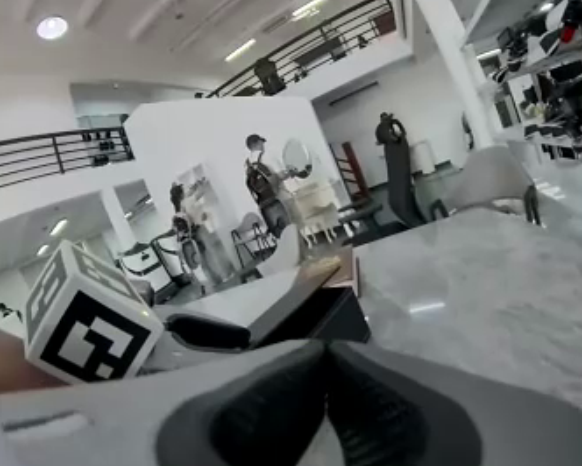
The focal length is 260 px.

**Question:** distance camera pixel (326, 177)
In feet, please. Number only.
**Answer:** 12.2

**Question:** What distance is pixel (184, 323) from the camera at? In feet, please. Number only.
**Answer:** 0.9

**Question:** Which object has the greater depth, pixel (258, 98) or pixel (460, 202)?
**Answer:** pixel (258, 98)

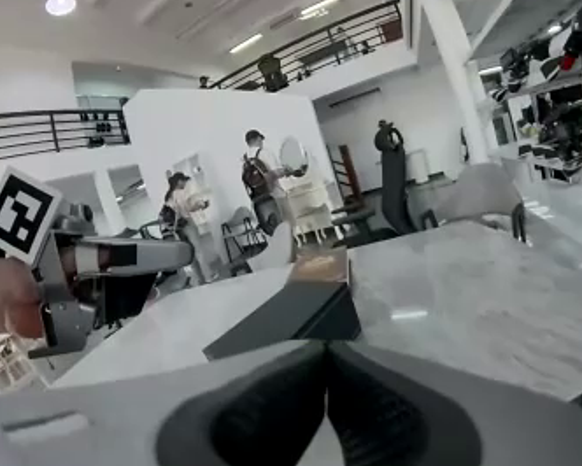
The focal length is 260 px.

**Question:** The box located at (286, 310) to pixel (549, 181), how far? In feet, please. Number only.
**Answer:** 9.3

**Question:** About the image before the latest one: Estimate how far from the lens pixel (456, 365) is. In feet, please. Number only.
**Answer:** 0.9

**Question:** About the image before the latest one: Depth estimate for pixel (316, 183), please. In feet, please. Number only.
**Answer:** 12.1

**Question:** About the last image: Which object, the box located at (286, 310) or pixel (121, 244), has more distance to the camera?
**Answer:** box located at (286, 310)

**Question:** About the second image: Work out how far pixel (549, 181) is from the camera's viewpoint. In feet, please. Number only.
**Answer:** 5.8

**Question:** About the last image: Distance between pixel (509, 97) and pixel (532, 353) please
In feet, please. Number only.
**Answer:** 5.4

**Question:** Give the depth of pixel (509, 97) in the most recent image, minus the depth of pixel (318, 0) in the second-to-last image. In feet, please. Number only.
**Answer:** -15.5

